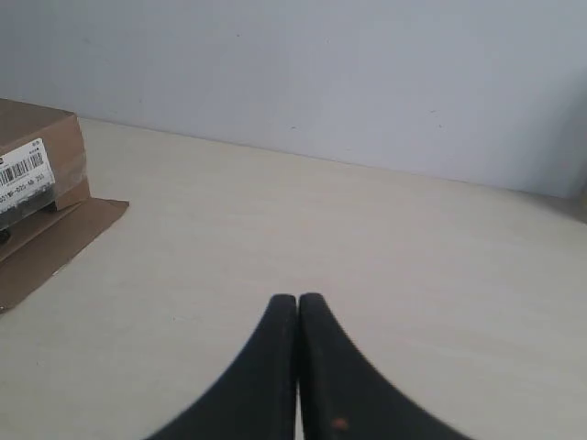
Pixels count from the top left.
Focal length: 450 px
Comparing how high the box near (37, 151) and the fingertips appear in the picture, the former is higher.
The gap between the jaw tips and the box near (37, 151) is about 37.0 centimeters.
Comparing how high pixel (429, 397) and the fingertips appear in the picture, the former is lower.
